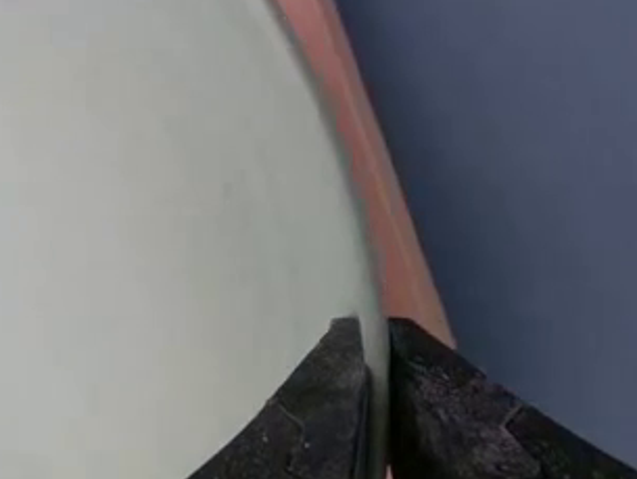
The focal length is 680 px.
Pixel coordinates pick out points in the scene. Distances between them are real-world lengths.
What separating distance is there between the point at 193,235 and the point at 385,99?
8.8cm

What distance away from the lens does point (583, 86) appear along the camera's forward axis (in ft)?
0.556

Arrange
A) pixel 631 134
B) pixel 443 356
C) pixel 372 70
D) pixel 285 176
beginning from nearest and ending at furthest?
1. pixel 443 356
2. pixel 285 176
3. pixel 631 134
4. pixel 372 70

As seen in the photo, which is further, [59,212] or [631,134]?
[631,134]

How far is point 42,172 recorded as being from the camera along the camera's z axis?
14.0 cm

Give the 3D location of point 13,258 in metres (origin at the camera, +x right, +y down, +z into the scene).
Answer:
(-0.067, 0.004, 0.150)

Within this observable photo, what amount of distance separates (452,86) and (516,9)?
0.026m

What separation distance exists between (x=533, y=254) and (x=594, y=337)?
26mm

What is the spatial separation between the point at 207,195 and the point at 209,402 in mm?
41

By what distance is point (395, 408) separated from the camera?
88 mm

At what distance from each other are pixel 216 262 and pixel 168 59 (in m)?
0.037

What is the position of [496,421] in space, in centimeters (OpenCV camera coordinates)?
(1.8, 1.8, 6.8)

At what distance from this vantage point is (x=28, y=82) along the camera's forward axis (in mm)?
134

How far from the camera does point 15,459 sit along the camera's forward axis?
159 mm

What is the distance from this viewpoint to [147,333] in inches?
5.43

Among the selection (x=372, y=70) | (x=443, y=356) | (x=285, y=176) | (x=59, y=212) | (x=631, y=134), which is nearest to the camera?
(x=443, y=356)

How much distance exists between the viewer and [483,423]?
6.8 cm

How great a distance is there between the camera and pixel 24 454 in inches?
6.22

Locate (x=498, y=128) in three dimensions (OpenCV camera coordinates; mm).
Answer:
(48, -29, 179)

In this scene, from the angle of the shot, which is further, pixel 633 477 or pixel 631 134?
pixel 631 134

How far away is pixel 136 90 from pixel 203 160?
0.018 meters

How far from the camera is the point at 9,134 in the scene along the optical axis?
0.461 ft

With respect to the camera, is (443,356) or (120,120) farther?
(120,120)
